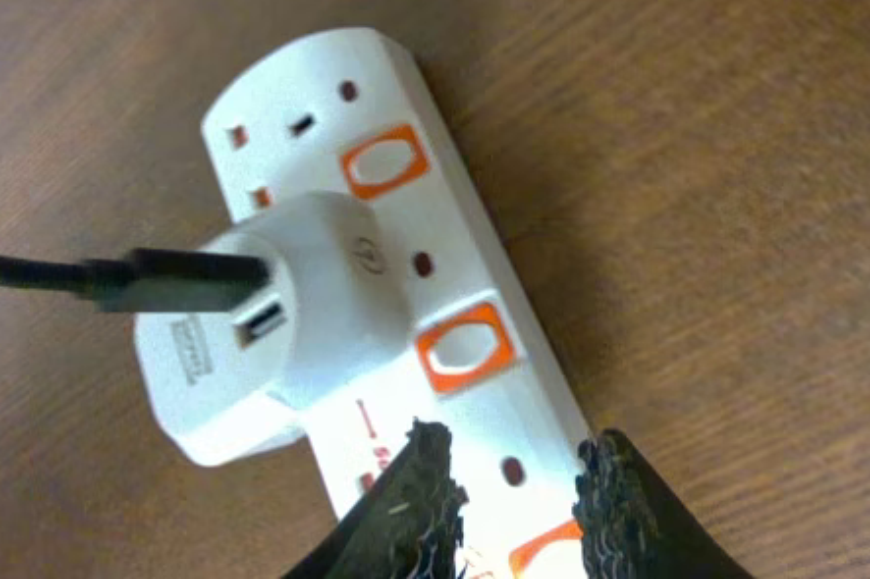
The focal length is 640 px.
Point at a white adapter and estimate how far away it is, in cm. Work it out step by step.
Location: (385, 336)
Edge pixels: (172, 435), (514, 272)
Apparent size = √((514 - 172)² + (435 - 272)²) = 379 px
Physical size ≈ 8.9 cm
Distance = focal length × physical size / apparent size = 640 × 8.9 / 379 = 15.0 cm
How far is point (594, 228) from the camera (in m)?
0.17
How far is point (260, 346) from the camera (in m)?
0.14
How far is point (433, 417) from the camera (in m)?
0.16
